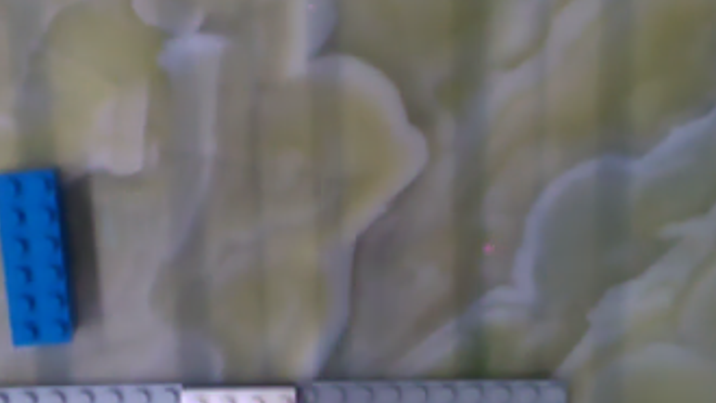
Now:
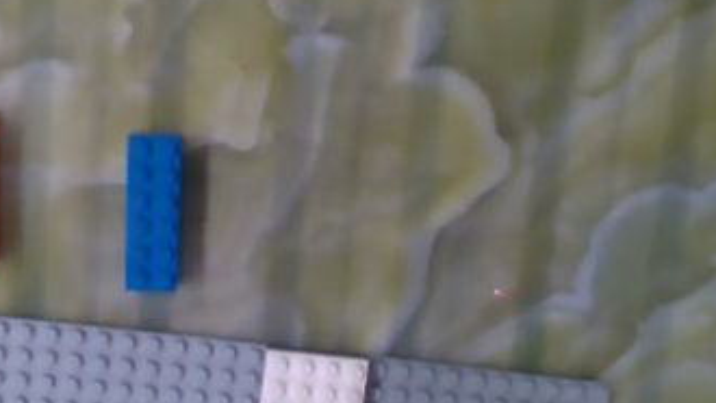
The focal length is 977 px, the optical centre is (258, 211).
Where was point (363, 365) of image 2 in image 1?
[289, 394]
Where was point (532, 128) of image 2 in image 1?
[447, 112]
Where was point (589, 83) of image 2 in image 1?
[503, 54]
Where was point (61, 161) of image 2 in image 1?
out of view
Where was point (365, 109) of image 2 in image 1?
[258, 113]
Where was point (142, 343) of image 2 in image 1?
[42, 400]
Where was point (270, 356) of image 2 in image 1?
[185, 397]
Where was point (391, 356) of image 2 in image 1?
[321, 380]
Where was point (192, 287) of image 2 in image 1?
[90, 332]
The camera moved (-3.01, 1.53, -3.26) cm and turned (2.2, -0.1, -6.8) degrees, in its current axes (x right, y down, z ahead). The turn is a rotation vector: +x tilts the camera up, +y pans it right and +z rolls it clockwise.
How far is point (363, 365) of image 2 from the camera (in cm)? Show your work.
Same point in image 1: (289, 394)
Lens distortion: small
Corrected for the turn = (289, 394) rotated by (-2.2, 0.1, 6.8) degrees = (267, 436)
Parallax in x = 267 − 363 = -96 px
Pixels from centre = 267 − 258 = 9 px
Depth = (focal length × move right − pixels from centre × move ahead) / parallax = (977 × (-3.01) − 9 × (-3.26)) / (-96) = (-2940.77 − (-29.34)) / (-96) = -2911.43 / (-96) = 30.3 cm
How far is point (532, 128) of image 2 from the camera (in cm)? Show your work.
Same point in image 1: (447, 112)
Lens distortion: small
Corrected for the turn = (447, 112) rotated by (-2.2, 0.1, 6.8) degrees = (456, 173)
Parallax in x = 456 − 532 = -76 px
Pixels from centre = 456 − 258 = 198 px
Depth = (focal length × move right − pixels from centre × move ahead) / parallax = (977 × (-3.01) − 198 × (-3.26)) / (-76) = (-2940.77 − (-645.48)) / (-76) = -2295.29 / (-76) = 30.2 cm
